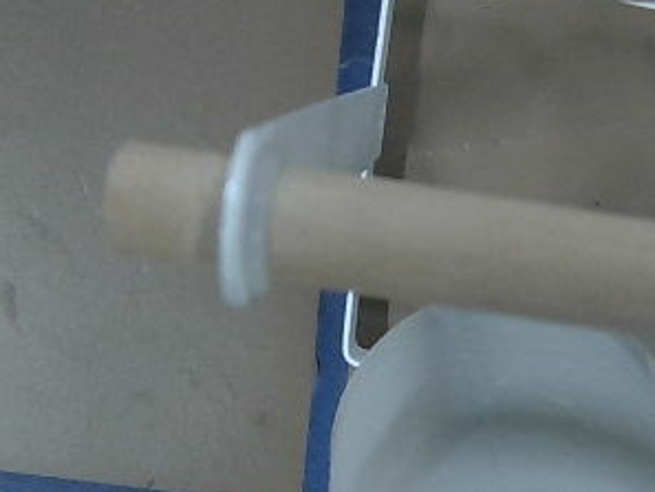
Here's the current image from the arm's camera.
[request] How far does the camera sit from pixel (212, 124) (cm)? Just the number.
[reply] 29.1
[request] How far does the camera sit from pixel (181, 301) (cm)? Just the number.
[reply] 30.2
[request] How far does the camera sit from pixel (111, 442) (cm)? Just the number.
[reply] 31.4
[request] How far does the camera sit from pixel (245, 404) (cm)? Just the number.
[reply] 30.6
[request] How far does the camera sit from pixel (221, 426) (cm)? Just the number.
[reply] 30.8
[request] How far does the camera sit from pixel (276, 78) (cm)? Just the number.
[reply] 28.6
